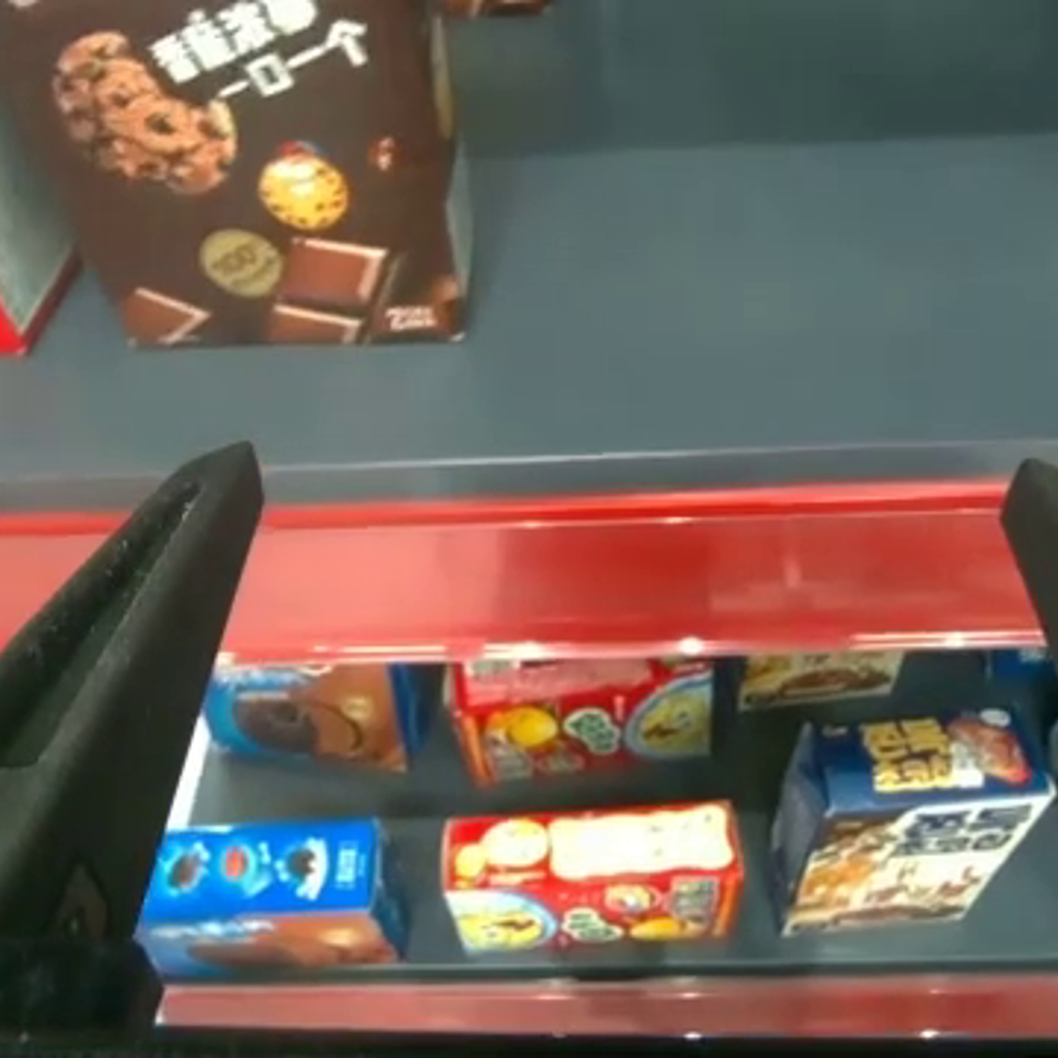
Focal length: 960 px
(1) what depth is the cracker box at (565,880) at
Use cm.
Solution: ~45.1 cm
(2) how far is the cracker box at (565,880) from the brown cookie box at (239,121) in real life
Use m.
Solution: ~0.362 m
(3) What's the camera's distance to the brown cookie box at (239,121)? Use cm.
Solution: ~19.4 cm
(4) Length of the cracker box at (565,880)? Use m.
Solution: ~0.140 m
